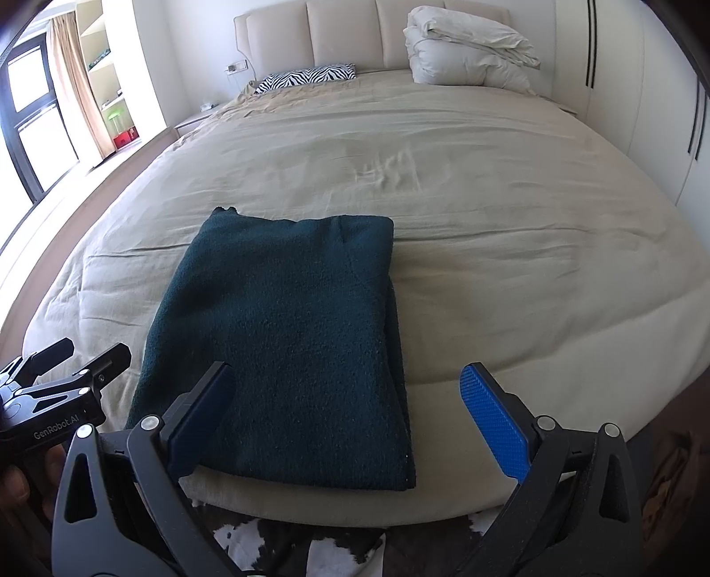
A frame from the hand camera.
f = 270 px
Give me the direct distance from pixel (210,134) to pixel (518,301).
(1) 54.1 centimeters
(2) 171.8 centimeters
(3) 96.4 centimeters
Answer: (3)
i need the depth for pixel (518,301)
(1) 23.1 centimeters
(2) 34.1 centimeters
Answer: (1)
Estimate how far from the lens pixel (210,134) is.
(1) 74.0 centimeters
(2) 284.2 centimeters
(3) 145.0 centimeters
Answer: (1)
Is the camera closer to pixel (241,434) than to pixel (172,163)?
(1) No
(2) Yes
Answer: (2)
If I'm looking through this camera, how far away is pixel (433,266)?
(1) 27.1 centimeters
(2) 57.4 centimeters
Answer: (1)
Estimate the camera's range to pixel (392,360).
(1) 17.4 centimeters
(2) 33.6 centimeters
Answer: (1)
